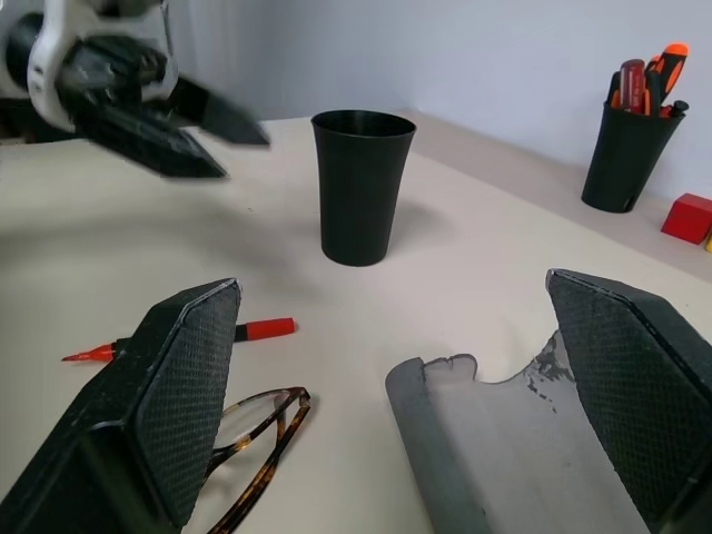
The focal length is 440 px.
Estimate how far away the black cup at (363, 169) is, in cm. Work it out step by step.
Physical size ≈ 13.0 cm
Edges: (363, 111), (363, 265)
Size in the image = 265 − 111 = 154 px
Distance from the camera = focal length × physical size ÷ size in the image = 440 × 13.0 ÷ 154 = 37.1 cm
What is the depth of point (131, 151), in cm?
22.2
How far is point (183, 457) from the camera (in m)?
0.068
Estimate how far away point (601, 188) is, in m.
0.533
